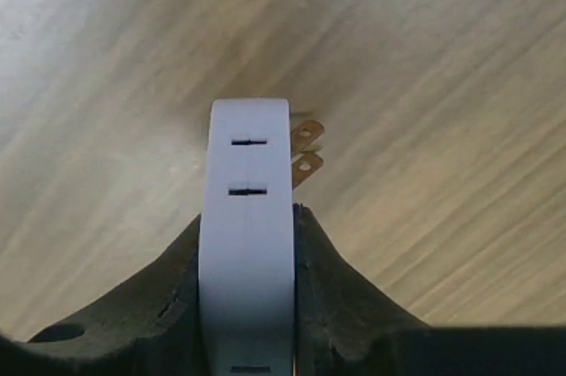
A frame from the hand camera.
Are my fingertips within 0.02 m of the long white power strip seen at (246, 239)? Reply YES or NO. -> NO
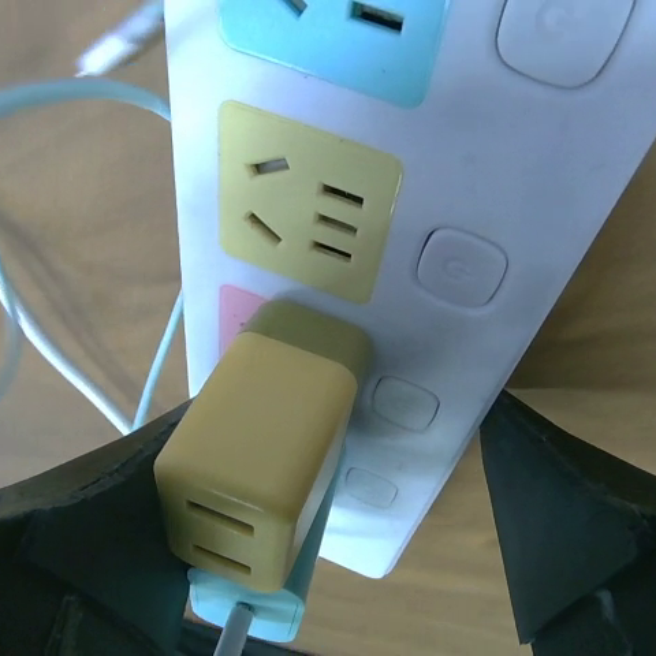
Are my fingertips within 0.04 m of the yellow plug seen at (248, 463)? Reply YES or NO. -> NO
